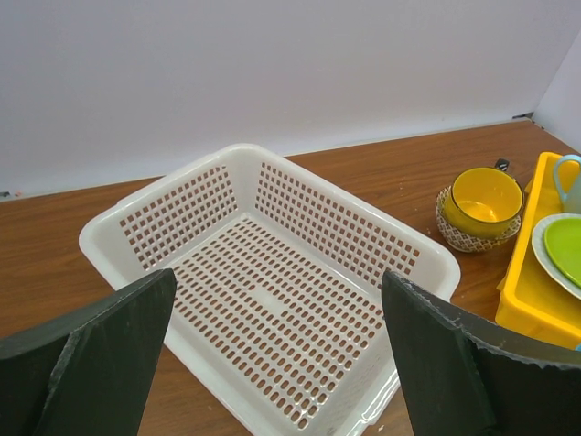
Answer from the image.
Prompt: Pick the farther one: point (99, 285) or point (164, 173).
Response: Point (164, 173).

Prompt: farther from camera: point (217, 212) or point (158, 147)?
Response: Point (158, 147).

Prompt: Depth of point (203, 105) from the viewer? A rough figure will do.
Response: 60cm.

Prompt: From this vantage point, how far off is point (499, 223)? A rough figure will do.
Response: 44cm.

Prompt: depth from camera for point (249, 266)
A rough figure will do.
Response: 48cm.

